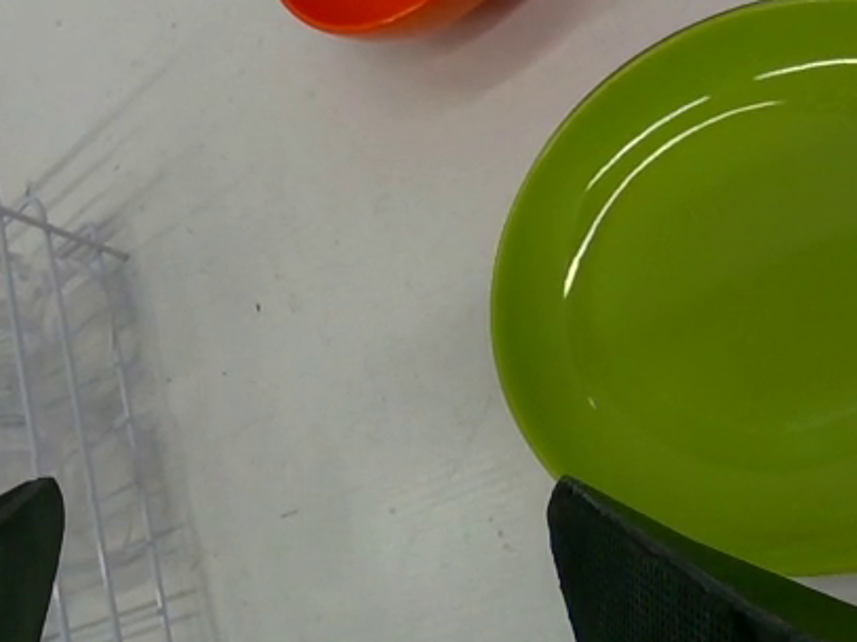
If a spotlight crossed the photo starting at the right edge, would it light the green plate at (727,289) after or before lighting the centre?

before

If the green plate at (727,289) were pushed sideways toward the image's middle, would it go left or right?

left

